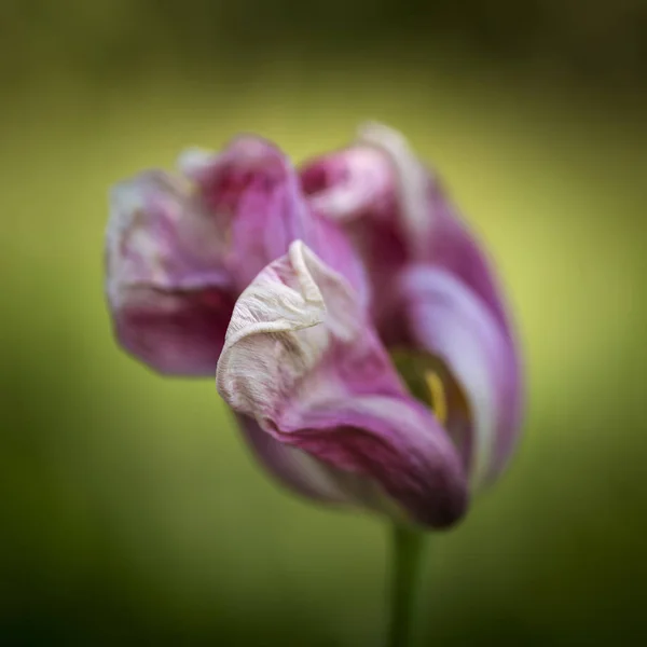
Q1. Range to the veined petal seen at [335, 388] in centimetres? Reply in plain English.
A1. The camera is separated from the veined petal seen at [335, 388] by 22.4 cm.

